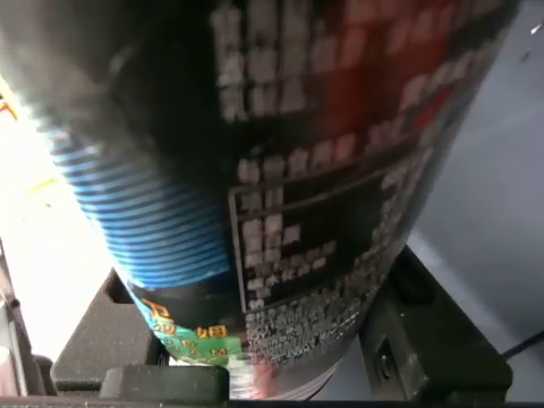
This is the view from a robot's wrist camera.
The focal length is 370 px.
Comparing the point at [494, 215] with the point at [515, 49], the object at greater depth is the point at [515, 49].
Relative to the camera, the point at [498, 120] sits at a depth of 30.7 centimeters.
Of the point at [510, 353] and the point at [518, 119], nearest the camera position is the point at [510, 353].
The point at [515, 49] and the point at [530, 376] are 23.8 centimeters apart.
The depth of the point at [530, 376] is 19.8 centimeters.
